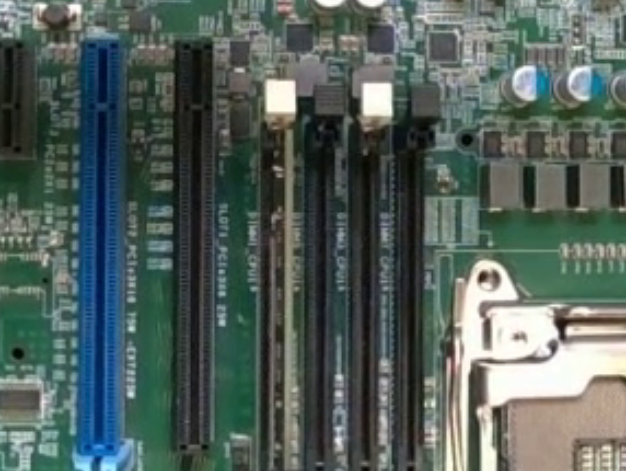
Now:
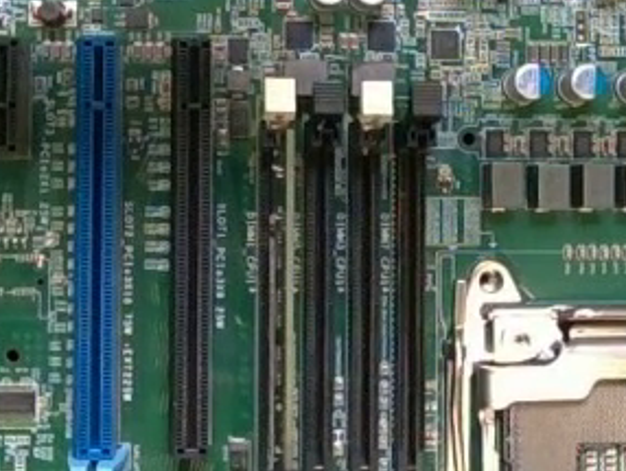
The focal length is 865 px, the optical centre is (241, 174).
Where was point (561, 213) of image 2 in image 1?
[557, 213]
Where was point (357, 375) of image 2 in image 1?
[357, 373]
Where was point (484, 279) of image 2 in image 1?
[482, 278]
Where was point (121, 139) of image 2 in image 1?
[125, 140]
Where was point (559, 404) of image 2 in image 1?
[555, 400]
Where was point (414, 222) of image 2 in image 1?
[413, 221]
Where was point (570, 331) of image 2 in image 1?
[566, 329]
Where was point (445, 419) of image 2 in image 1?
[444, 416]
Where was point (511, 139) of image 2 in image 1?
[508, 140]
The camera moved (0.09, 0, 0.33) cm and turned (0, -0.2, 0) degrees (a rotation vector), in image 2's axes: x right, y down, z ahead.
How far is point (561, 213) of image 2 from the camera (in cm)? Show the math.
Match in image 1: (557, 213)
Lens distortion: small
Corrected for the turn = (557, 213) rotated by (0, 0.2, 0) degrees = (560, 213)
Parallax in x = 560 - 561 = -1 px, too small to triangulate
Depth by eye: about 19.7 cm
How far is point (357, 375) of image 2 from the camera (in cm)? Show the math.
Match in image 1: (357, 373)
Lens distortion: small
Corrected for the turn = (357, 373) rotated by (0, 0.2, 0) degrees = (360, 373)
Parallax in x = 360 - 357 = 3 px, too small to triangulate
Depth by eye: about 19.3 cm
